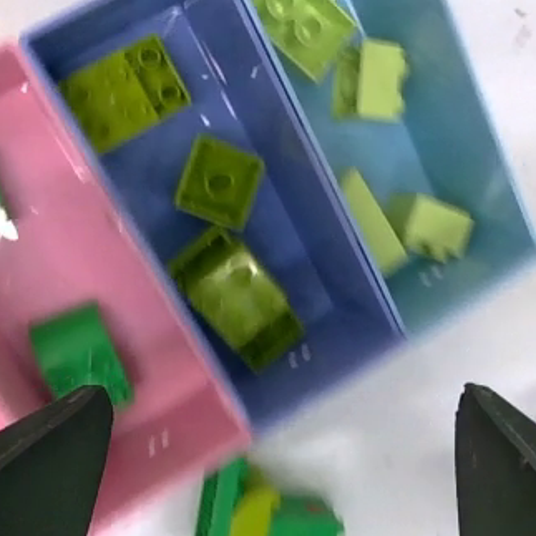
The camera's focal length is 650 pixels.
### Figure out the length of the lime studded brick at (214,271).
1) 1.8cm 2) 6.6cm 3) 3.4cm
2

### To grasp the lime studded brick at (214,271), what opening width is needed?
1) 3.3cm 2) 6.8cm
1

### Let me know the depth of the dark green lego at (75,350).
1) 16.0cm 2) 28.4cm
2

